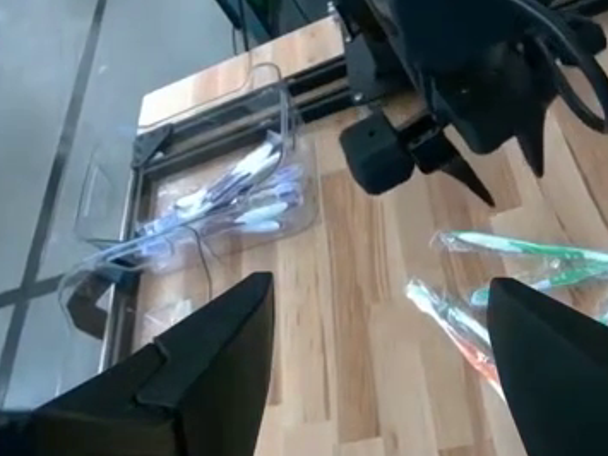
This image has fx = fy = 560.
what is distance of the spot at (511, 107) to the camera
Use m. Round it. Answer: 0.30 m
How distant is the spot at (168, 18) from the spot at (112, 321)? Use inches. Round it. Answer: 98 in
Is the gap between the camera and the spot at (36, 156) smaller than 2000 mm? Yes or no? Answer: No
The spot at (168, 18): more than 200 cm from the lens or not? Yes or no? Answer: Yes
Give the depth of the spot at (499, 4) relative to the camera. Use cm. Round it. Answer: 26 cm
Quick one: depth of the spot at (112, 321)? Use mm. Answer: 643 mm
